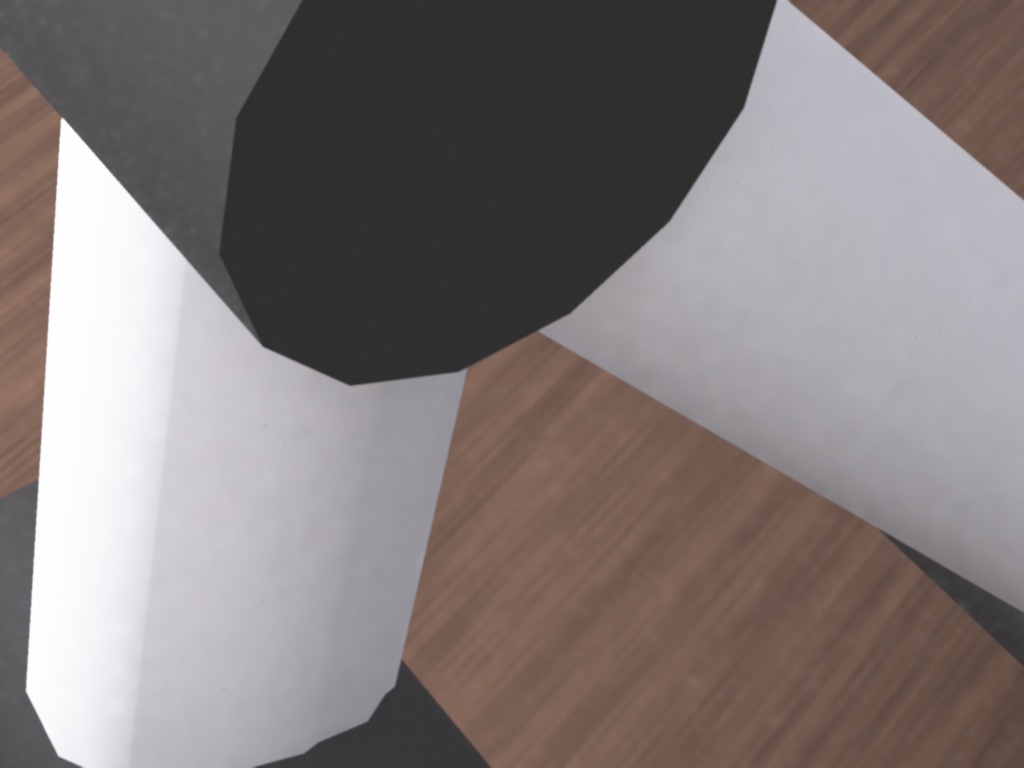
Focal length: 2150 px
- Depth to pixel 398,763, please. In cm, please. A rough figure will do.
- About 44 cm.
- Depth to pixel 954,588, please. In cm, please. A rough figure will do.
- About 56 cm.
- Depth to pixel 453,742, please. In cm, please. A rough figure will do.
- About 46 cm.
- Depth to pixel 618,335, please. In cm, please. A rough figure will do.
- About 39 cm.
